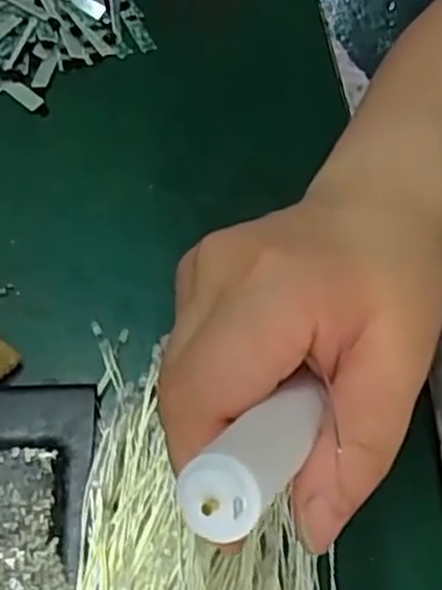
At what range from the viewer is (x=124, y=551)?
10.32 inches

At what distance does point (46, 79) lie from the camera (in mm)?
381

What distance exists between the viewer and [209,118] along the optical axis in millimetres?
374

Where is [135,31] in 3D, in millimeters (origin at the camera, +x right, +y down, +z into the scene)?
(-47, -144, 404)

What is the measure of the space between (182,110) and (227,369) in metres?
0.224

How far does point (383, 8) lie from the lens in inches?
64.86

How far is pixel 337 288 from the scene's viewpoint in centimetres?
19.6

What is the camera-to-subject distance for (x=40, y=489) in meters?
0.278

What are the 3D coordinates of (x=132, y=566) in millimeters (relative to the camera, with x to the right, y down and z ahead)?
(-30, 89, 257)

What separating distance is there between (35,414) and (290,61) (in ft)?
0.783

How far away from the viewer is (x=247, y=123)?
37.1 cm

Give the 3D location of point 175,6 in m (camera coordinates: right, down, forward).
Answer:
(-0.029, -0.182, 0.467)

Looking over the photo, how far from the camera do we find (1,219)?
0.341 metres

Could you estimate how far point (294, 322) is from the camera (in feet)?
0.626
